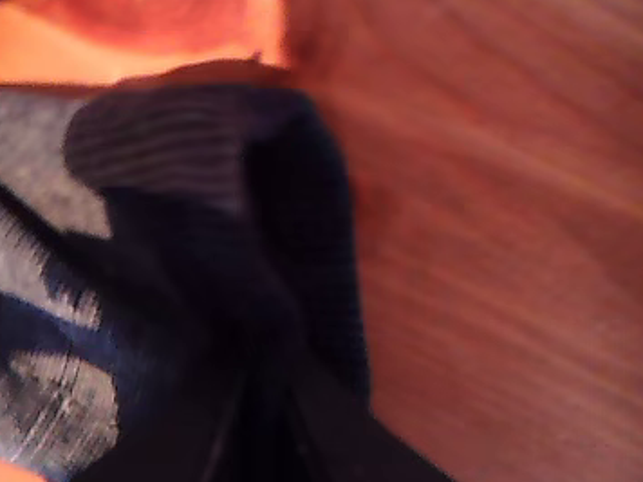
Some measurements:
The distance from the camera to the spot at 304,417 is 3.9 inches.
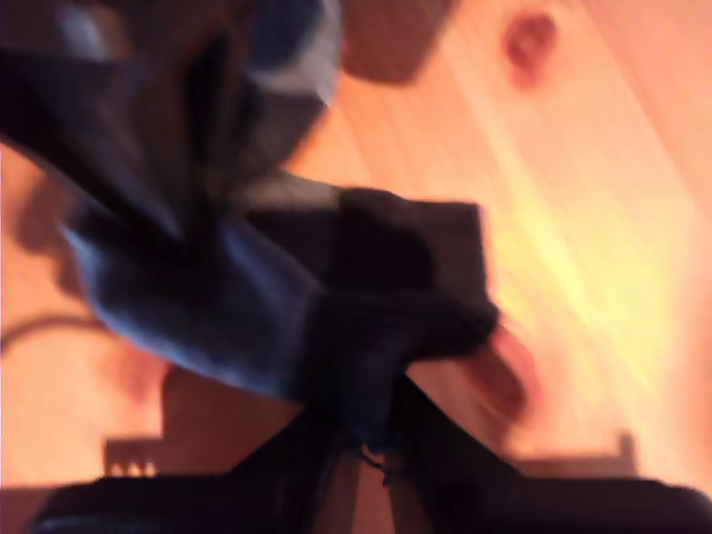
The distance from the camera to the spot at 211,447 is 5.0 inches.
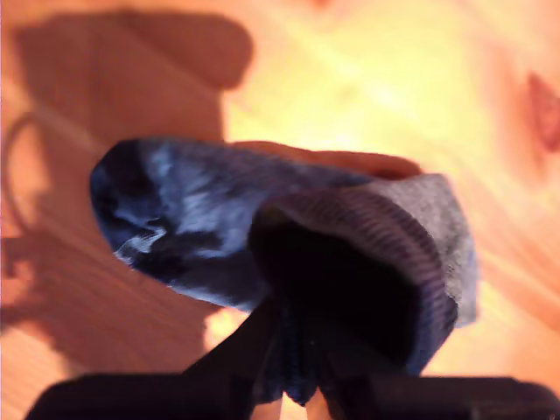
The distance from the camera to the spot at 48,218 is 7.1 inches.
